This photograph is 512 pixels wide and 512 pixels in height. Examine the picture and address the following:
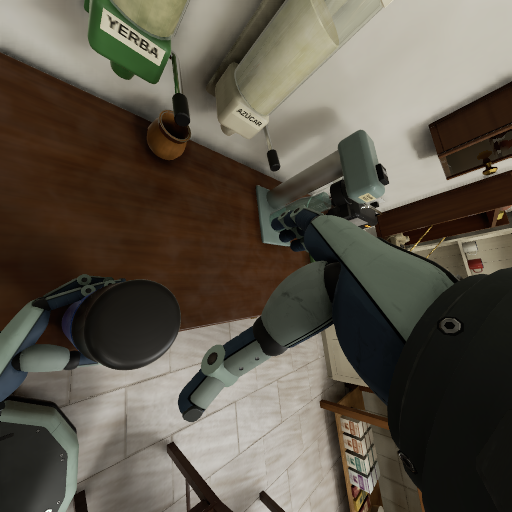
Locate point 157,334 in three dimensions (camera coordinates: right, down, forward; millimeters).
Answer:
(-79, 63, 170)

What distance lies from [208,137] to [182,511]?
1.746 metres

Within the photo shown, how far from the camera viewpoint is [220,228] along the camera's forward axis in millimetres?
572

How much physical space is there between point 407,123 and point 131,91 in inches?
28.40

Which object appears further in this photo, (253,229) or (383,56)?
(253,229)

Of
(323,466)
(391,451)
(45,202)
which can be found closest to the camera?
(45,202)

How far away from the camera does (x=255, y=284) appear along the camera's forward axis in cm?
61.6

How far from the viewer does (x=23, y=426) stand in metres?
0.657

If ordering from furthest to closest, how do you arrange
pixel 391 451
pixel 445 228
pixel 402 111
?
pixel 391 451 > pixel 445 228 > pixel 402 111

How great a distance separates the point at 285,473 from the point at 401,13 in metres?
2.377

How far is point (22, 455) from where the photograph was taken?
25.36 inches

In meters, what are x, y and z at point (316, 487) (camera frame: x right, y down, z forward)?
(0.505, 1.931, 1.763)

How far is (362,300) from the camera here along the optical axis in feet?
0.202

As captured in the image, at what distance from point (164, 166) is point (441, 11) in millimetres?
591

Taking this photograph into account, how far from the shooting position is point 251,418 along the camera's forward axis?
1486 mm

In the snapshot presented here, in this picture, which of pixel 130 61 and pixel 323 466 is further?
pixel 323 466

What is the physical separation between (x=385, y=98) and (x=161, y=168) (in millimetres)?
572

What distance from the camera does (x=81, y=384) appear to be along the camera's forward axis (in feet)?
3.090

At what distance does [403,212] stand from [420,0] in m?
1.090

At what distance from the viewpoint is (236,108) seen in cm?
38.7

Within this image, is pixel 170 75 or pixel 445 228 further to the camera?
pixel 445 228

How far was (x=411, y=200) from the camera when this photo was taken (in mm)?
1198

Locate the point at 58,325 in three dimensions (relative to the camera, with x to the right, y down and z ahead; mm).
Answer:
(-300, 106, 321)
